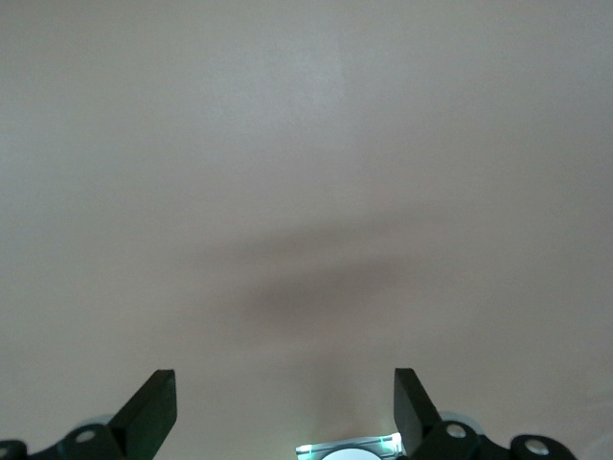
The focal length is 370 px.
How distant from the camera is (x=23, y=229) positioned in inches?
22.77

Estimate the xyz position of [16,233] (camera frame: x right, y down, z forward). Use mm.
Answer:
(-461, -1, 580)

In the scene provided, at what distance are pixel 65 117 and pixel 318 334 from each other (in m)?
0.512

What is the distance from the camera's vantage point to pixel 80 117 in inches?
21.23

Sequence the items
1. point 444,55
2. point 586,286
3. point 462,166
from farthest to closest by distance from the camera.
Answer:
point 586,286, point 462,166, point 444,55

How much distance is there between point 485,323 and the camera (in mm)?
621

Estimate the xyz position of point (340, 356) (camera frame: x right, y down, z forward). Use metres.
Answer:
(0.053, 0.210, 0.635)

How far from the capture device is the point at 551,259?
1.950 ft

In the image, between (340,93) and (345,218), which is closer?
(340,93)

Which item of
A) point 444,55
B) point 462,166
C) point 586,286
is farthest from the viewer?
point 586,286

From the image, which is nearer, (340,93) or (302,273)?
(340,93)

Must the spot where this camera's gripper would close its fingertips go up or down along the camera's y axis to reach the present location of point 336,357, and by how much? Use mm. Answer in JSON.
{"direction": "down", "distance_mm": 150}

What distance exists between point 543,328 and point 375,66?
20.04 inches

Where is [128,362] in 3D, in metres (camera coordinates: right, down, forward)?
(-0.311, 0.221, 0.635)

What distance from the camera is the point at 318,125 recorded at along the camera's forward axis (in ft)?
1.783

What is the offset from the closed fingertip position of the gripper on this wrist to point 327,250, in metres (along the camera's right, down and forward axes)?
(0.038, -0.036, 0.425)

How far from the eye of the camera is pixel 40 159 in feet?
1.815

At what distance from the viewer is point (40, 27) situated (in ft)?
1.676

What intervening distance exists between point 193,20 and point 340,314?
49.0cm

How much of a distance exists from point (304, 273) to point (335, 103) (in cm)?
26.3

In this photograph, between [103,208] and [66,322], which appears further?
[66,322]

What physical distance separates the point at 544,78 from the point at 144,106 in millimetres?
580

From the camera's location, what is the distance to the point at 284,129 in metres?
0.545

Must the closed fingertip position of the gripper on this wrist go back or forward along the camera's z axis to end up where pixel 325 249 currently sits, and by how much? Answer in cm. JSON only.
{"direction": "forward", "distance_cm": 42.4}

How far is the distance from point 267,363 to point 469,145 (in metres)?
0.480

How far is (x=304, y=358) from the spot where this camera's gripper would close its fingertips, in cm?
49.5

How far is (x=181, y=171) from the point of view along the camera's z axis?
0.559 metres
